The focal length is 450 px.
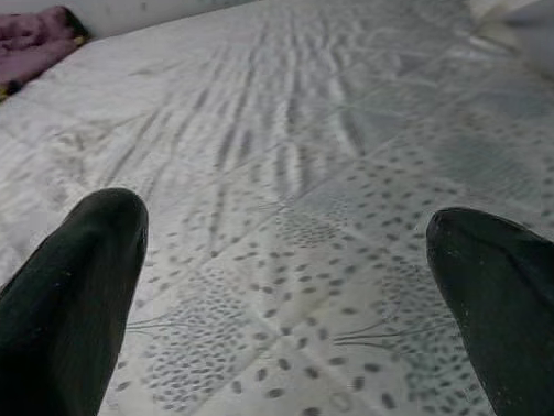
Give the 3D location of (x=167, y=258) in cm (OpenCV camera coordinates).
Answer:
(-9.1, 4.2, 37.2)

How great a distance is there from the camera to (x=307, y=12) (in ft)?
3.388

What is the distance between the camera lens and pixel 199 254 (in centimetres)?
36.7

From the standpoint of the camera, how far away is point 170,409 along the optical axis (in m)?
0.256

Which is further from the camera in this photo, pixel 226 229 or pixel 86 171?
pixel 86 171

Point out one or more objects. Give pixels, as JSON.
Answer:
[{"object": "purple cloth", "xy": [6, 53]}]

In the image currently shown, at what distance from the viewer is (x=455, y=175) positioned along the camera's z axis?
388 millimetres

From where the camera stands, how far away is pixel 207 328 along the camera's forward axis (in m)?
0.300

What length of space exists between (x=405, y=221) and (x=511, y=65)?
33.9 cm

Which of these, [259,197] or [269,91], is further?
[269,91]

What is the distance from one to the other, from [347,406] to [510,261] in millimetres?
187

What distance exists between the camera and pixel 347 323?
28.0 centimetres

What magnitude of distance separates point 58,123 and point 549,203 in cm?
73.8

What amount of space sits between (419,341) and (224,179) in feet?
0.872

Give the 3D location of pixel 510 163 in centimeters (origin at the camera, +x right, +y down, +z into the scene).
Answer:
(20.0, -3.8, 38.9)

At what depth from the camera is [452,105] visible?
0.499m

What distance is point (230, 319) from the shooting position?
0.991 ft

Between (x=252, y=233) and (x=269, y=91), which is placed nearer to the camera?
(x=252, y=233)
